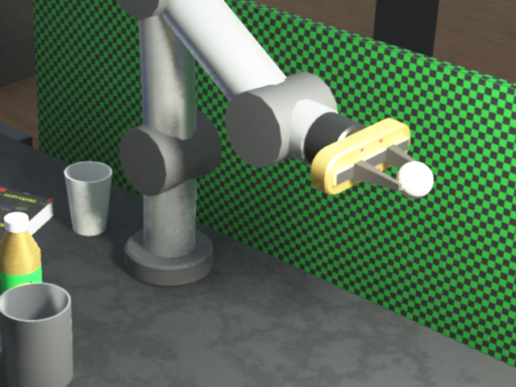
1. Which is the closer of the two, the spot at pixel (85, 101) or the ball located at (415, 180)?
The ball located at (415, 180)
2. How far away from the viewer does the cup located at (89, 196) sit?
Roughly 1.82 m
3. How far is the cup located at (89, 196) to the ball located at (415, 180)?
Roughly 0.61 m
